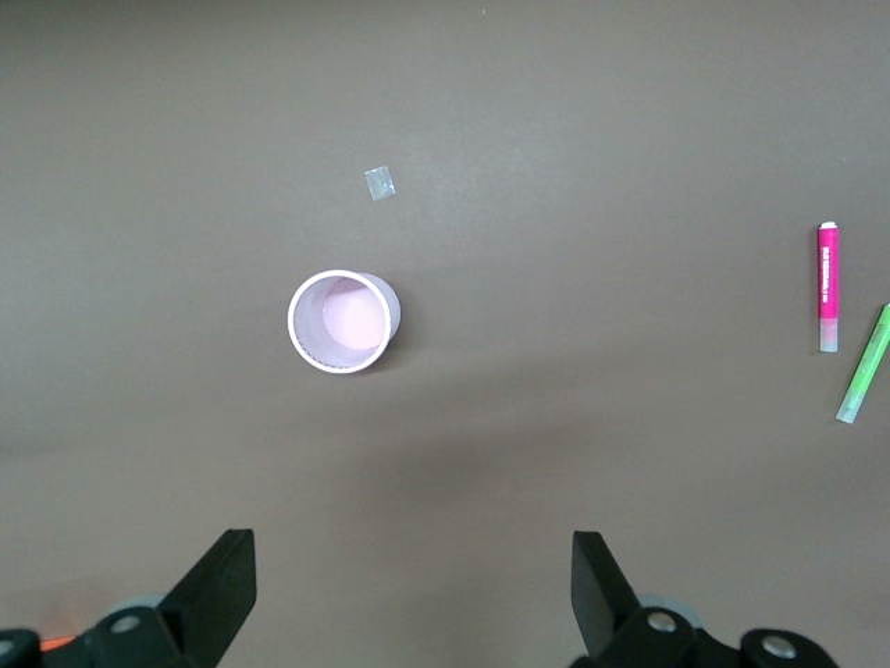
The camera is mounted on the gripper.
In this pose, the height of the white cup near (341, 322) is 9.8 cm.
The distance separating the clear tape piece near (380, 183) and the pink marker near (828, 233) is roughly 45.2 cm.
